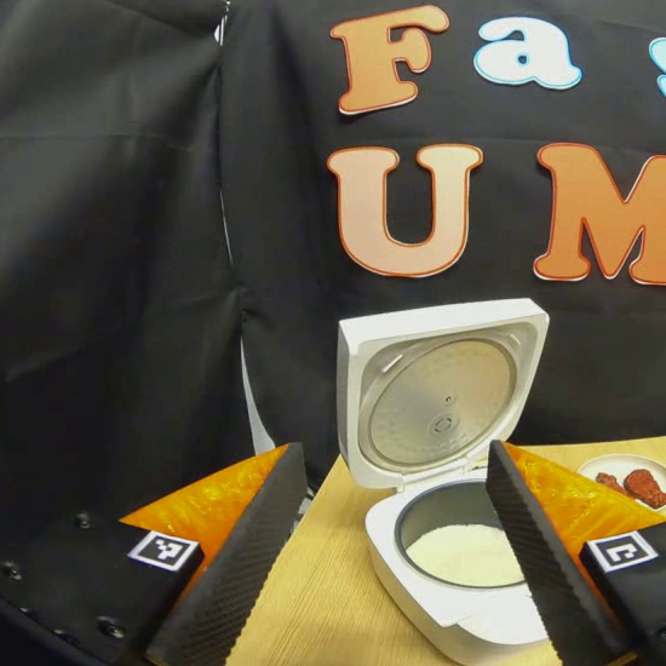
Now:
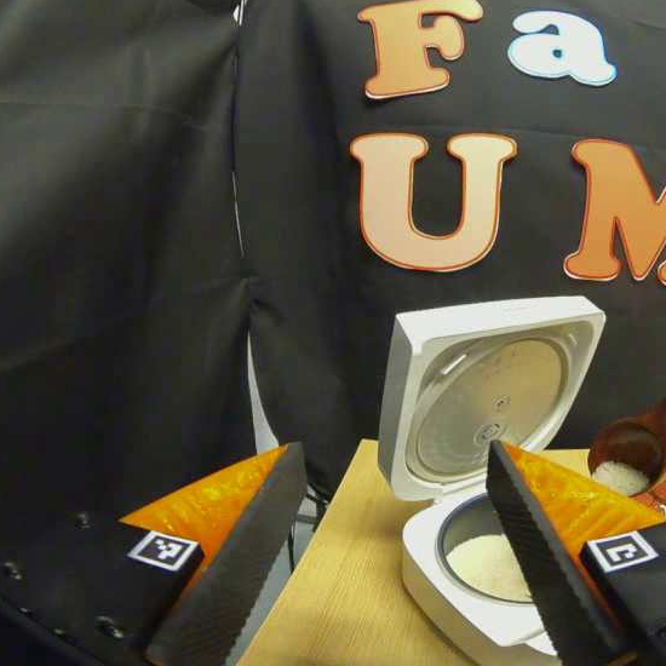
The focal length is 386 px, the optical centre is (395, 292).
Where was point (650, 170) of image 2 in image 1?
[617, 170]
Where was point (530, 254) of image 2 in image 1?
[502, 258]
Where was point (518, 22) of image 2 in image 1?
[484, 30]
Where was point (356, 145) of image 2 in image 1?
[332, 160]
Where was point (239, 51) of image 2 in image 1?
[221, 71]
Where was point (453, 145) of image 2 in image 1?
[422, 156]
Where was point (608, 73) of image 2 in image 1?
[573, 76]
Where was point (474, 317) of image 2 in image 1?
[413, 320]
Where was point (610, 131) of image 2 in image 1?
[577, 133]
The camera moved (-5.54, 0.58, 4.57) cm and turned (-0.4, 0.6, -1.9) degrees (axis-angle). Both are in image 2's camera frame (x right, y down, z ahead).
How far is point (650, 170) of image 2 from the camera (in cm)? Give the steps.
In image 1: (617, 170)
Lens distortion: too large to triangulate
Depth by eye: about 63.0 cm
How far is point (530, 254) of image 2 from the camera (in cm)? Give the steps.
In image 1: (502, 258)
Lens distortion: too large to triangulate
Depth by eye: about 73.0 cm
